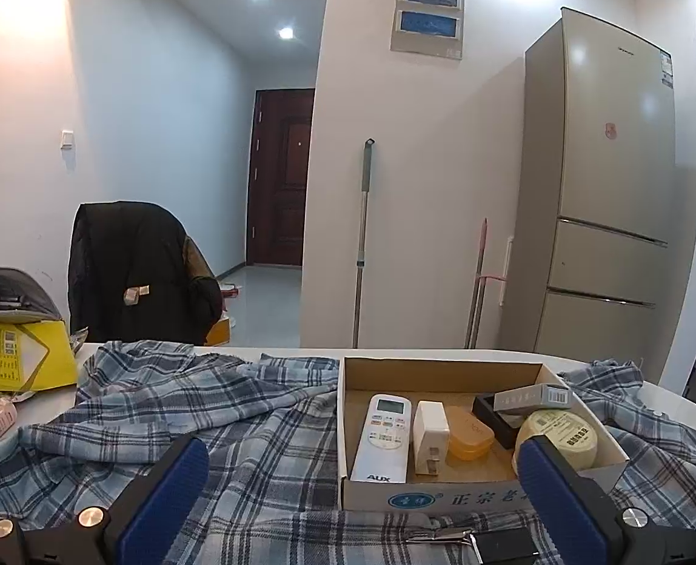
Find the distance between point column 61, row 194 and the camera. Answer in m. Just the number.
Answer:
1.46
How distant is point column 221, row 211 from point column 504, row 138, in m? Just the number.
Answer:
2.92
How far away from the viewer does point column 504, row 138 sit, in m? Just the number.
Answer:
1.50
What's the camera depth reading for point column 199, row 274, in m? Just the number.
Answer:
1.37
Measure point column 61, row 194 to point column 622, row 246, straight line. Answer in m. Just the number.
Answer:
2.49
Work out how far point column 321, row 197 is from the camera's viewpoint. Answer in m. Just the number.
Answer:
1.64
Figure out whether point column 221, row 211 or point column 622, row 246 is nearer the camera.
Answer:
point column 622, row 246
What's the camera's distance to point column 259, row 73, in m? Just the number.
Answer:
3.94
